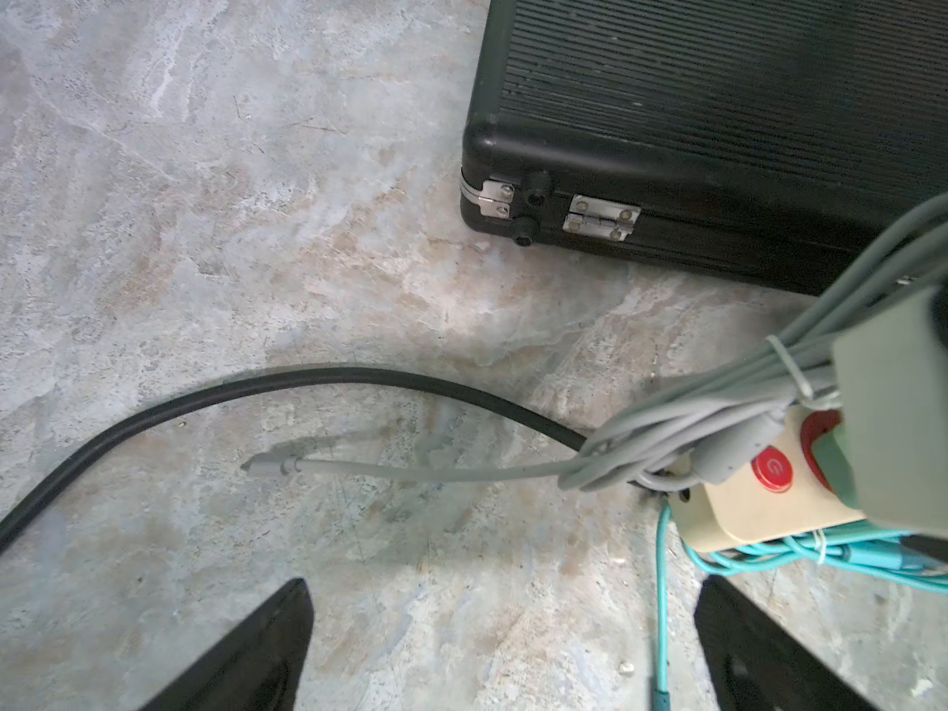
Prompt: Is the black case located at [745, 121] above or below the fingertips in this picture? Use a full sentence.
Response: The black case located at [745, 121] appears above the fingertips in the picture.

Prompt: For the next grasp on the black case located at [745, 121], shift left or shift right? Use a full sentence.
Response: Compared with the jaws, the black case located at [745, 121] is off to the right.

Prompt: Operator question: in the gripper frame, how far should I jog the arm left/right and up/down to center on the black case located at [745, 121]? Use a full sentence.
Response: To line the gripper up with the black case located at [745, 121] in its own frame, it should move 11.3 cm to the right and 9.8 cm up.

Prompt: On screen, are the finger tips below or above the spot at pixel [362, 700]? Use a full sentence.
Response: In the shot, the finger tips are above the spot at pixel [362, 700].

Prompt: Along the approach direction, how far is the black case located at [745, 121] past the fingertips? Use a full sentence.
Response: To be level with the black case located at [745, 121], the gripper must still advance 15.2 cm.

